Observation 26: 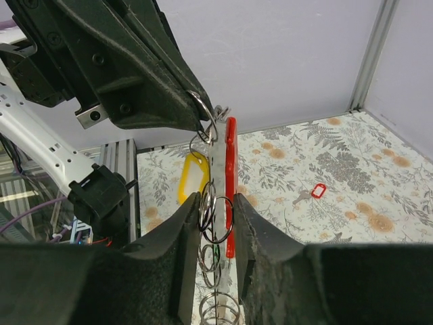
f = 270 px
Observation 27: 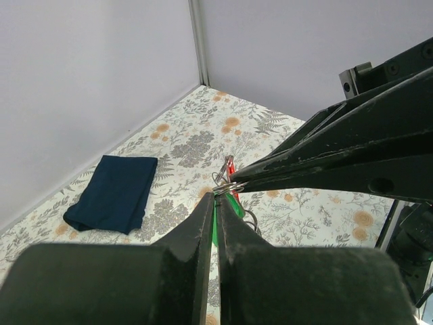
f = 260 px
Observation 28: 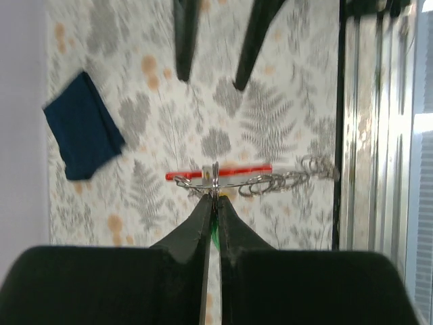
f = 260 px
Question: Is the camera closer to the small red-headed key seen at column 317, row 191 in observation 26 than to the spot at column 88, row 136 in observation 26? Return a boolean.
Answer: true

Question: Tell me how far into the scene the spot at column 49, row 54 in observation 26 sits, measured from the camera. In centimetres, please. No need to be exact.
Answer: 15 centimeters

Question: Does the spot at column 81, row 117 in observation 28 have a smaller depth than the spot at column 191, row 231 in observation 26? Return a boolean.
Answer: false

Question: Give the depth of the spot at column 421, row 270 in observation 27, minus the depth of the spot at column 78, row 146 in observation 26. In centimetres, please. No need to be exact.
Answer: -27 centimeters

